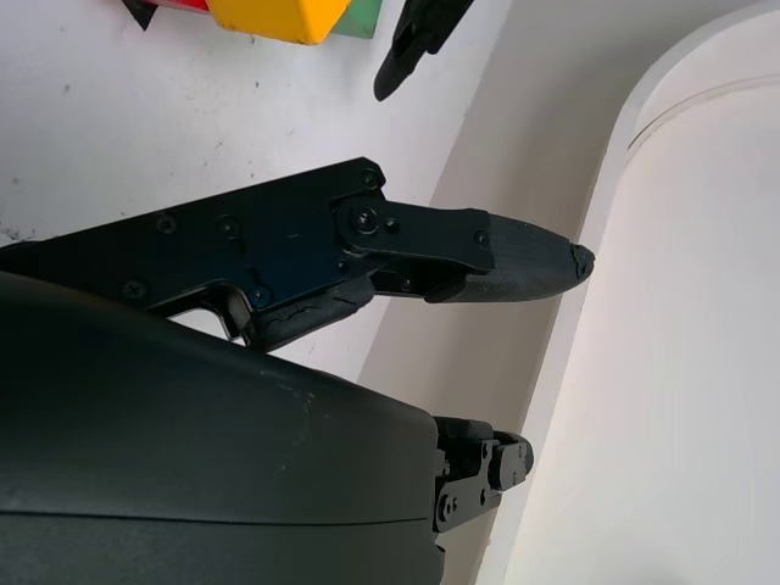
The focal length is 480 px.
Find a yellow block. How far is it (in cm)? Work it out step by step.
Pixel: (274, 18)
Edges: (216, 22), (336, 22)
Span in pixels = 336 - 216 = 120 px
Actual span ≈ 4.8 cm
Distance = focal length * actual span / span in pixels = 480 * 4.8 / 120 = 19.2 cm
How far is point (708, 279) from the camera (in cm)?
71.0
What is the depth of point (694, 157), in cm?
78.1
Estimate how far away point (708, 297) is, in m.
0.700
